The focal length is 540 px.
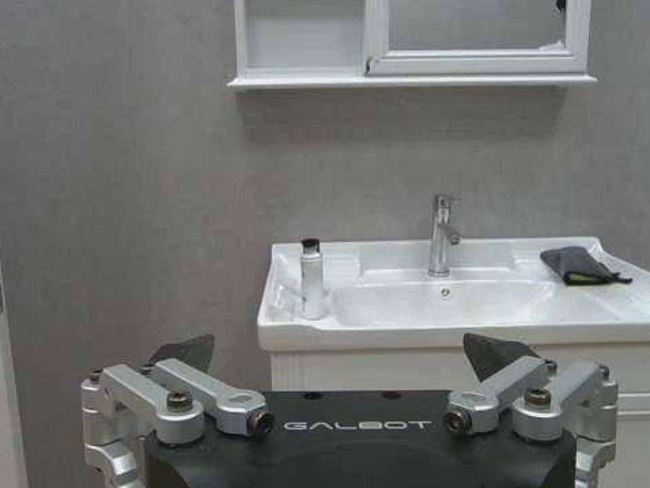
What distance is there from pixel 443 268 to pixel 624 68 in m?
0.637

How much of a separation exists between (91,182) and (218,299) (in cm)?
41.8

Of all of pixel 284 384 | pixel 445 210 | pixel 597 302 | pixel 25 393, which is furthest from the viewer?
pixel 25 393

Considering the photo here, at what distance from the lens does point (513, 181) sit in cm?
130.2

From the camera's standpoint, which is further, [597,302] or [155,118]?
[155,118]

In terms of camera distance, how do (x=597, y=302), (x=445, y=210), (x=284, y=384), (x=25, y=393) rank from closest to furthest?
(x=284, y=384) < (x=597, y=302) < (x=445, y=210) < (x=25, y=393)

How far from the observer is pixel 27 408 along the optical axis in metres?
1.380

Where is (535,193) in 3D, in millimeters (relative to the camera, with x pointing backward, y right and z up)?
(-1311, 512, 123)

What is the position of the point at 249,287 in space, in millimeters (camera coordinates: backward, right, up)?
(-1338, -189, -108)

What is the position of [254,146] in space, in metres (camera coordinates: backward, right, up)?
(-1.260, -0.167, 0.233)

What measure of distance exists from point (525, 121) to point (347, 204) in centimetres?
46.7

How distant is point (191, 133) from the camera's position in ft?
4.099

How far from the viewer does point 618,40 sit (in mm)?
1238

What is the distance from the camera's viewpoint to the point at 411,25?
1151 mm

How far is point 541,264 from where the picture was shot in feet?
4.213

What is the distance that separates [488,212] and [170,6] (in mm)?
896

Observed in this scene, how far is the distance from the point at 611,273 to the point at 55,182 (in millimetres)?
1290

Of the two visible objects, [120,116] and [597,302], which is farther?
[120,116]

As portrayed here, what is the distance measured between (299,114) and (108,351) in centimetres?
77.1

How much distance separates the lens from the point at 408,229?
1319mm

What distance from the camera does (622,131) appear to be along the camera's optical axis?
4.216 ft

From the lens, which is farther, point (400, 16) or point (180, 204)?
point (180, 204)

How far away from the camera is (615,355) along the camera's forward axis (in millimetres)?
899
